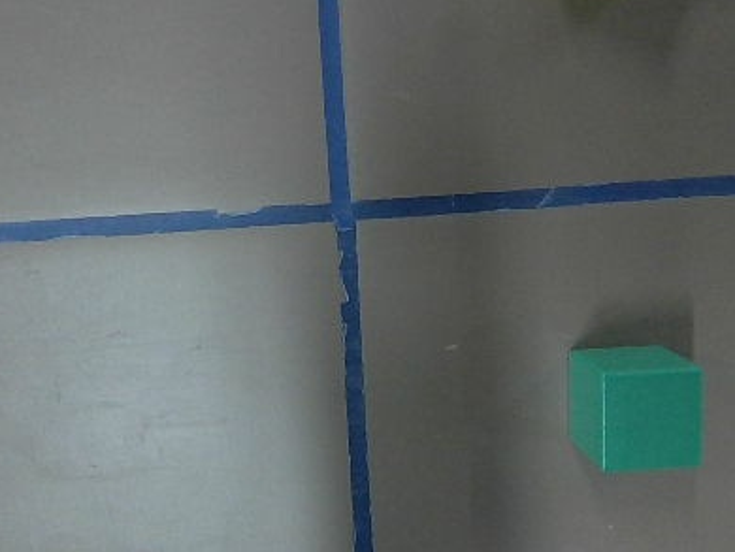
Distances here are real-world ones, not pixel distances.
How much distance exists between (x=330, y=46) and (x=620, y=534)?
300 millimetres

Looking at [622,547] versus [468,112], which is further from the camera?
[622,547]

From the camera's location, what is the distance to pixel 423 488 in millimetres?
463

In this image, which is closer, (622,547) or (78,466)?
(78,466)

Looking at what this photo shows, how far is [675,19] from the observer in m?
0.438

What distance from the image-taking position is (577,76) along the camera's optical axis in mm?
438

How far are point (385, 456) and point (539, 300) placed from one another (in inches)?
4.51

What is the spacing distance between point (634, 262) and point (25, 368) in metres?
0.315

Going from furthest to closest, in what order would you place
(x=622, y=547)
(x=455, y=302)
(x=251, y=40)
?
(x=622, y=547) > (x=455, y=302) > (x=251, y=40)

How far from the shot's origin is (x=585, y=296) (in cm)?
45.5

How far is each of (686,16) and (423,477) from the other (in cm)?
26.8

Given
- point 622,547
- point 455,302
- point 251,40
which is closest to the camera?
point 251,40

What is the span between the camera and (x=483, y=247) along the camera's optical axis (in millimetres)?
447

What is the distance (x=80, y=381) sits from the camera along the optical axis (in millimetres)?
438

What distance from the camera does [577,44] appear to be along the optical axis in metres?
0.436

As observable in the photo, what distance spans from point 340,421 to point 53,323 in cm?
15.4

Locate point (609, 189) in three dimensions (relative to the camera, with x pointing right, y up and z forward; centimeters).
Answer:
(12.2, 4.4, 44.8)

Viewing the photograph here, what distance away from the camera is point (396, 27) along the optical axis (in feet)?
1.399

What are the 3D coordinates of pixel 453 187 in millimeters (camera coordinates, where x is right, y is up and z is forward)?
(43, 44, 441)

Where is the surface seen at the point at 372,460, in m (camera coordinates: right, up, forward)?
(0.002, -0.097, 0.458)

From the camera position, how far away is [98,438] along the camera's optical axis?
1.454ft

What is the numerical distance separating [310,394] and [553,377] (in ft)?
0.418
